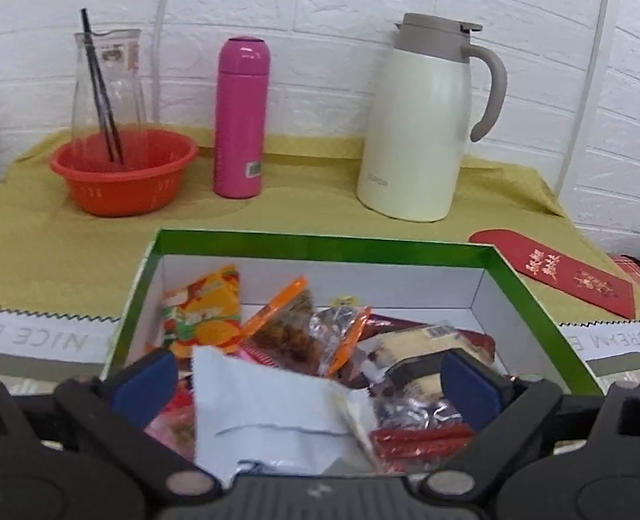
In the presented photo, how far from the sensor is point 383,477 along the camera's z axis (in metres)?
0.06

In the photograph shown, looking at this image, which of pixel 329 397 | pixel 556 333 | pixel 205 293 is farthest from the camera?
pixel 205 293

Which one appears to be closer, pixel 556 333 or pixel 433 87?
pixel 556 333

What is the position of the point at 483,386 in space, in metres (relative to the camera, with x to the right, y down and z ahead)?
(0.045, 0.035, 0.114)

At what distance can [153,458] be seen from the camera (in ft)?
0.21

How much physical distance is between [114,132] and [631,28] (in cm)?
82.6

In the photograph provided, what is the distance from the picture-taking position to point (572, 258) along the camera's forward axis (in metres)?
0.53

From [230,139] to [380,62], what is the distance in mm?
238

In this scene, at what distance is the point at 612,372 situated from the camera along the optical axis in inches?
13.27

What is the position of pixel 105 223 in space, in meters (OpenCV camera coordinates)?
(-0.238, -0.039, 0.455)

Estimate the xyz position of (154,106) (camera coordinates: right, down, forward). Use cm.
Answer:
(-23.4, -21.4, 56.9)

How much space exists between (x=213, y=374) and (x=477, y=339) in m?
0.20

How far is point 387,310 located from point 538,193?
424mm

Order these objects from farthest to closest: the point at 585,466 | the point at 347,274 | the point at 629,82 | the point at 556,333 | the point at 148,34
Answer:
the point at 629,82, the point at 148,34, the point at 347,274, the point at 556,333, the point at 585,466

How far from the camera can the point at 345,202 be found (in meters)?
0.59

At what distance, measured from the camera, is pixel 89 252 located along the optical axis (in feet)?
1.33

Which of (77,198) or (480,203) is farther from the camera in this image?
(480,203)

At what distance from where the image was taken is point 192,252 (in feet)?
1.10

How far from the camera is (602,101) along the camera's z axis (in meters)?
0.62

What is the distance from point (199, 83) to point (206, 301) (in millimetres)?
372

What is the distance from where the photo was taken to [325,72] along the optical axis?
57.4cm

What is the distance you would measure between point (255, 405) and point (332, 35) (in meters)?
0.51
